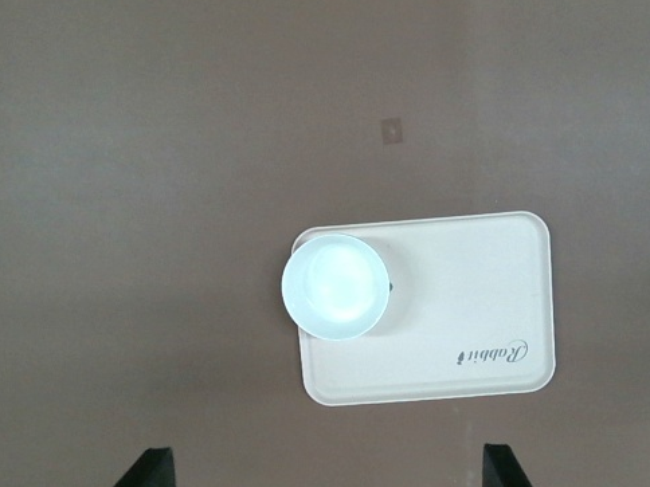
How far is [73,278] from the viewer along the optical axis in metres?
0.66

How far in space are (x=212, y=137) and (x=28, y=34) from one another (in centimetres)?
24.9

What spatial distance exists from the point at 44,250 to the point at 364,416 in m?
0.44

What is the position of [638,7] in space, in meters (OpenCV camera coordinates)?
(0.358, -0.271, 0.573)

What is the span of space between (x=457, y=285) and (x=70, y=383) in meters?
0.50

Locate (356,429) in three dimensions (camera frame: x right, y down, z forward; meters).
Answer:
(0.040, 0.232, 0.638)

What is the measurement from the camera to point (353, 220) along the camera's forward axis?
0.62 metres

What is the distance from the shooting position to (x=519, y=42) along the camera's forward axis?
23.19 inches

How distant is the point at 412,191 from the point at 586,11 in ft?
0.93

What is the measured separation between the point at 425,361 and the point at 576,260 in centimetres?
21.8

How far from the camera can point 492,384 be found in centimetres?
61.5

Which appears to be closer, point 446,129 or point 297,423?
point 446,129

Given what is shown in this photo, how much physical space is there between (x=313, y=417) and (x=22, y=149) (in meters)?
0.48

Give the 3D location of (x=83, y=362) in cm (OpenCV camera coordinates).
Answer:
(-30.0, 15.0, 66.7)

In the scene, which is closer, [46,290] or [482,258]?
[482,258]

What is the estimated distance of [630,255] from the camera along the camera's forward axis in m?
0.59

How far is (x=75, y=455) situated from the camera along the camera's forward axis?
676 mm

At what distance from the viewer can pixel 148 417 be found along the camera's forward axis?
2.176 ft

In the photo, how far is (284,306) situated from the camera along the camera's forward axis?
0.64 meters

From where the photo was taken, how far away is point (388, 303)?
62.4 centimetres
